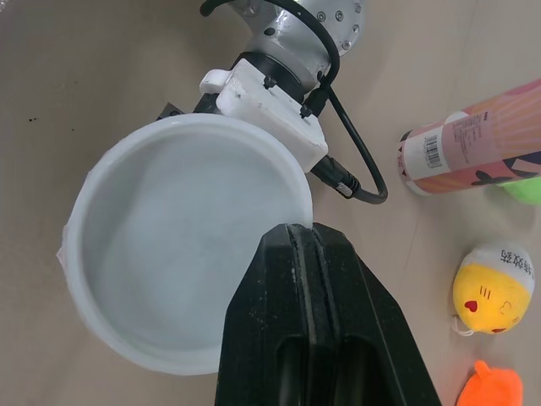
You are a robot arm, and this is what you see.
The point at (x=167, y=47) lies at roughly 23.5 centimeters from the camera.
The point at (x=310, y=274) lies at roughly 6.7 centimeters from the camera.
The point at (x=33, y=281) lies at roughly 18.8 centimeters from the camera.
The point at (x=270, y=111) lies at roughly 12.4 centimeters from the camera.
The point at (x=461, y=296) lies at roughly 30.0 centimeters from the camera.
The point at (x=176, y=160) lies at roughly 9.7 centimeters from the camera.
